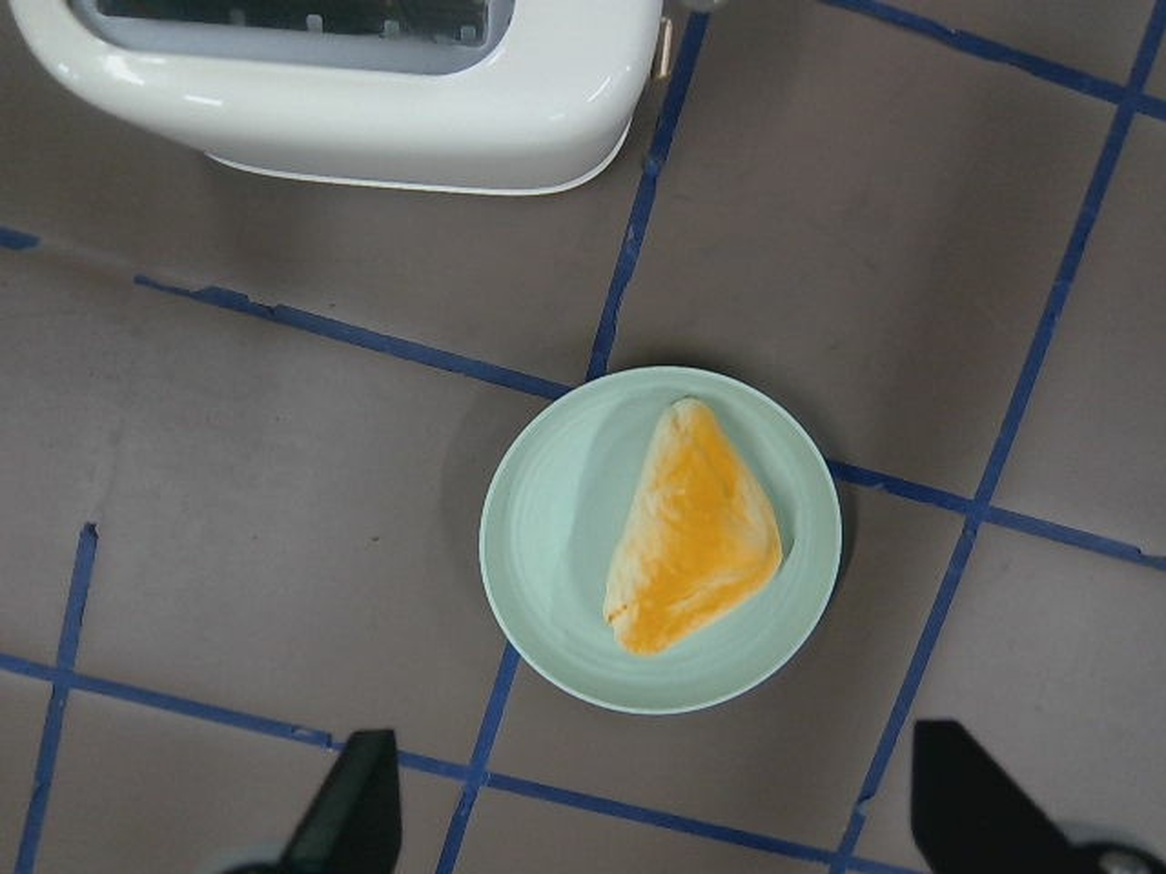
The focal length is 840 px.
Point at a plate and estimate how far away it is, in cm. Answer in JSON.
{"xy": [560, 492], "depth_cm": 47.3}
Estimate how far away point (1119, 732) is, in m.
0.525
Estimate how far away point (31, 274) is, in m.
0.444
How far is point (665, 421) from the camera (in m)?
0.457
